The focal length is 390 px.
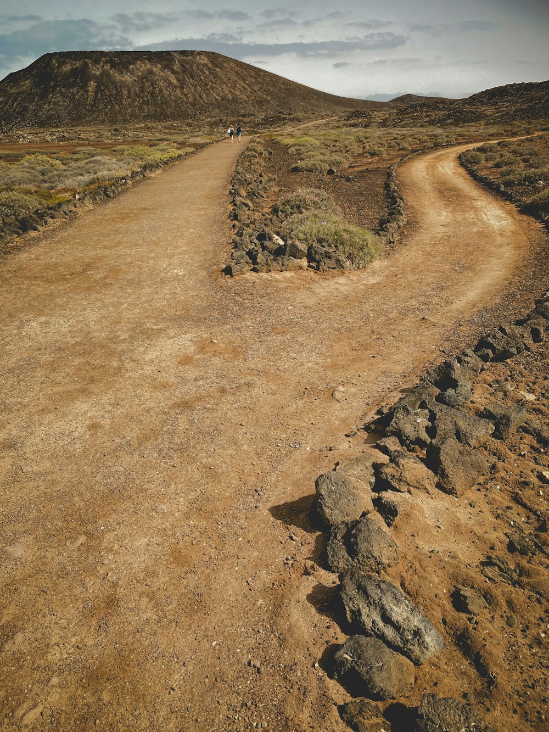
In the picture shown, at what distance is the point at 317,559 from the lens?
171 inches

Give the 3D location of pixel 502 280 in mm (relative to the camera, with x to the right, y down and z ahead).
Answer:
(6782, -2530, 11617)

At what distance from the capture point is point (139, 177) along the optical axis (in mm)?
26562

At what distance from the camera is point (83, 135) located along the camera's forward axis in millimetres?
73875

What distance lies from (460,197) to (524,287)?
12004mm

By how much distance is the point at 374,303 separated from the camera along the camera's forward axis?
10.7 metres

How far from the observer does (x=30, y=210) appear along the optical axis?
720 inches

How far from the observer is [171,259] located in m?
13.3

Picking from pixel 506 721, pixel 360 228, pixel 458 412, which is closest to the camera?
pixel 506 721

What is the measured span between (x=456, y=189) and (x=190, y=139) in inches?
1870

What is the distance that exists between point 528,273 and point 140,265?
12199 millimetres

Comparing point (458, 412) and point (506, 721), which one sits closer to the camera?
point (506, 721)

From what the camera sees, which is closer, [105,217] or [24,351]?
[24,351]

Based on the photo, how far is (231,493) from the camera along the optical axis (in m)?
5.23

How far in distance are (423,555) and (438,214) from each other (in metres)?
17.9

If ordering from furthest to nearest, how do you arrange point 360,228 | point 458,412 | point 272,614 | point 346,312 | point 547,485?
point 360,228, point 346,312, point 458,412, point 547,485, point 272,614

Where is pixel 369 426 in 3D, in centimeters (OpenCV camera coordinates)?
(151, 97, 624)

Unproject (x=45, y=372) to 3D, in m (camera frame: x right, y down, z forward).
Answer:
(-4.49, 0.13, 7.65)

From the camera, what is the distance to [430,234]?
15.9 meters

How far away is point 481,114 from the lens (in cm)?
6869

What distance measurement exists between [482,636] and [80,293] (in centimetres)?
1130

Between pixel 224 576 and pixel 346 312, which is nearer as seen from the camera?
pixel 224 576

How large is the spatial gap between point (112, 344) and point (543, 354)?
896 cm
